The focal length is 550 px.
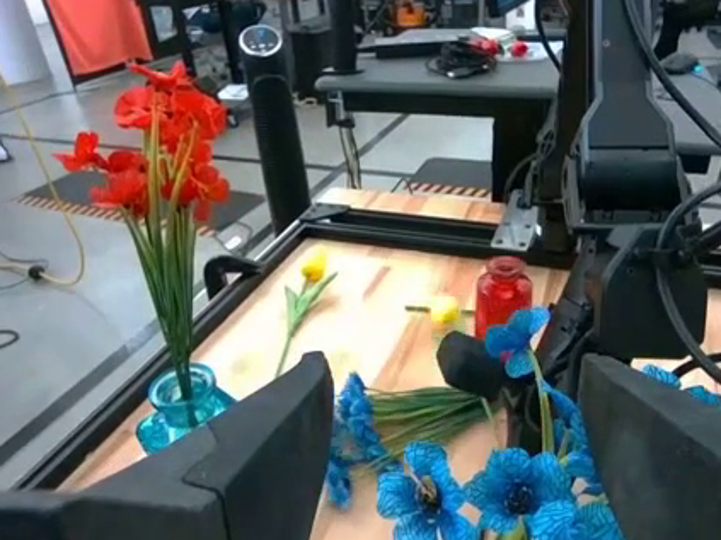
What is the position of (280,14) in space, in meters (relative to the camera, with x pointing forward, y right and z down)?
(4.482, -0.627, -2.031)

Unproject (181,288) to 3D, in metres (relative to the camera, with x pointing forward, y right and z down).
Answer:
(0.382, -0.119, 0.013)

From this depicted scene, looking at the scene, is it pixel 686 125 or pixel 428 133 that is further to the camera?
pixel 428 133

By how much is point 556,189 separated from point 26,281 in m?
2.506

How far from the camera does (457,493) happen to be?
0.565ft

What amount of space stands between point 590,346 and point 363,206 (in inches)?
24.24

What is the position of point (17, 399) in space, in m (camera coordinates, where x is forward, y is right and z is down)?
(1.872, -1.107, 0.422)

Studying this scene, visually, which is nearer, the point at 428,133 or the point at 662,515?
the point at 662,515

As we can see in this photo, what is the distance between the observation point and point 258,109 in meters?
1.626

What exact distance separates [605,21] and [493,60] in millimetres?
701

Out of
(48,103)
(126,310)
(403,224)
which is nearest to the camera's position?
(403,224)

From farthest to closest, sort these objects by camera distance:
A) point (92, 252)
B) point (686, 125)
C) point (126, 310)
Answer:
point (92, 252), point (126, 310), point (686, 125)

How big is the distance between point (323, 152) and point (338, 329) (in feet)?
9.868

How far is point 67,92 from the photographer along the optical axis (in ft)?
17.109

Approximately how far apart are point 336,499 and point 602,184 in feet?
1.034

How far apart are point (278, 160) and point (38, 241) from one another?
1757 mm

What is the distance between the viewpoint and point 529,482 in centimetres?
18.1

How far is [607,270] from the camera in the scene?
296 millimetres

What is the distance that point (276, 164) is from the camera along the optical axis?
1700 mm

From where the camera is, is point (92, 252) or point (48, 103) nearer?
point (92, 252)

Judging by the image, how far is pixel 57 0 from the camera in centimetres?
499.6

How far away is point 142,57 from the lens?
5574mm

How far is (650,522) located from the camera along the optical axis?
0.252 ft
